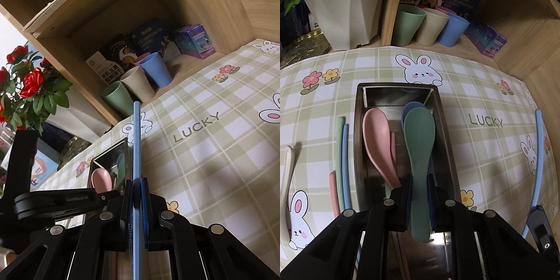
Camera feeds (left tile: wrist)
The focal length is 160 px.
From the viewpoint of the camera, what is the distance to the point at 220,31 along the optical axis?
33.5 cm

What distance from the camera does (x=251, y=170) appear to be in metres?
0.157

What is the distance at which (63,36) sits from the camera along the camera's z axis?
1.485 ft

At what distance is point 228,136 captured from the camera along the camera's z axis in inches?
8.23

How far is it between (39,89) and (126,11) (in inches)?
20.83

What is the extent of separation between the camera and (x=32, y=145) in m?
0.138

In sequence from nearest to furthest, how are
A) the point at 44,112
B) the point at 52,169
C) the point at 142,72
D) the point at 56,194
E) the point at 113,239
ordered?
the point at 113,239, the point at 56,194, the point at 44,112, the point at 142,72, the point at 52,169

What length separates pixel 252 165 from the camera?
0.160 metres

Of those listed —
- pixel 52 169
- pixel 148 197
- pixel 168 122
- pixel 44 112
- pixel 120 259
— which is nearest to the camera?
pixel 148 197

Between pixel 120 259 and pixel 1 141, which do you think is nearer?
pixel 120 259

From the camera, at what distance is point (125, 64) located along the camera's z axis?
54.9 centimetres

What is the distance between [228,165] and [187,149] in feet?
0.250

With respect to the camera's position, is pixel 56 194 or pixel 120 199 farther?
pixel 56 194

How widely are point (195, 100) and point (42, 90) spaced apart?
37.4cm

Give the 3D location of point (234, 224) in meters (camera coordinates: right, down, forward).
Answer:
(0.103, 0.089, 0.131)

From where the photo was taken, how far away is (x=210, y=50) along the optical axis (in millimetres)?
444

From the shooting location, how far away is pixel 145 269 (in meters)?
0.145

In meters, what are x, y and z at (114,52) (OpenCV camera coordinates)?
(-0.092, -0.324, 0.515)

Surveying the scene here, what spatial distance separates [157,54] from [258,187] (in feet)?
1.420

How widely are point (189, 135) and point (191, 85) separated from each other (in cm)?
16.5

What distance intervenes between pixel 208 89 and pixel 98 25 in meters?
0.558

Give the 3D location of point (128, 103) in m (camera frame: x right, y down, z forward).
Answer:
(-0.033, -0.111, 0.469)

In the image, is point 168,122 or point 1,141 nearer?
point 168,122
